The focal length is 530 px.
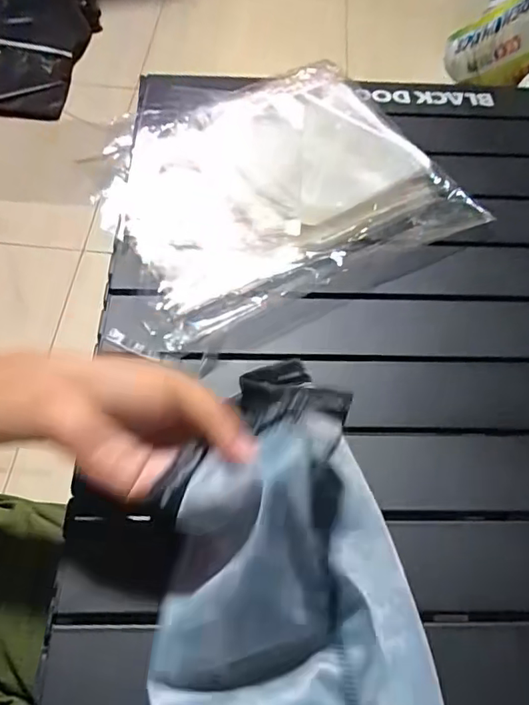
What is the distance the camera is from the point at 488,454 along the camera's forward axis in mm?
368

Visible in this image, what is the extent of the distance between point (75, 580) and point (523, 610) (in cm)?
26.8

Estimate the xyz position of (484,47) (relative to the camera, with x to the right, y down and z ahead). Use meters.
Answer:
(0.476, -0.661, 1.157)

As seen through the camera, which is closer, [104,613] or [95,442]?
[95,442]

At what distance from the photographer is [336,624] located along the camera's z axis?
0.927ft

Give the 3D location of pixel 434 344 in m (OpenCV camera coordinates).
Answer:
(0.130, -0.006, 0.408)

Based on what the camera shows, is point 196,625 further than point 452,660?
No

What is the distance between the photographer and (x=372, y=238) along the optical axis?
461mm

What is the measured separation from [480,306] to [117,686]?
0.36 meters

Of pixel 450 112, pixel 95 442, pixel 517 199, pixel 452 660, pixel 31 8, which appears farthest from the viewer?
pixel 31 8

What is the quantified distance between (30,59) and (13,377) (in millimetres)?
1297

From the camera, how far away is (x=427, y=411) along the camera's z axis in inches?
15.30

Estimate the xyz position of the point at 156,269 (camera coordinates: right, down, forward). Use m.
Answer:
(-0.089, -0.068, 0.436)

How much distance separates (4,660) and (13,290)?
84.4 cm

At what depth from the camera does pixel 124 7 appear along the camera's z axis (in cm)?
140.4

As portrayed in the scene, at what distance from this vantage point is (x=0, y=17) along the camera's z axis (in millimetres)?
1322

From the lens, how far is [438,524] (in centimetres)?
34.1

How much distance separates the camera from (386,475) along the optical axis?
356mm

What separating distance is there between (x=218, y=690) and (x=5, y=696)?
175mm

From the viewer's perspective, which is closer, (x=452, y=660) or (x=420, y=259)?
(x=452, y=660)

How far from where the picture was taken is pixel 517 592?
323mm

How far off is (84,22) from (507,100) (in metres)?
1.25

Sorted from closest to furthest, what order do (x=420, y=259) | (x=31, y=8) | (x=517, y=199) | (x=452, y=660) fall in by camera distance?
(x=452, y=660)
(x=420, y=259)
(x=517, y=199)
(x=31, y=8)
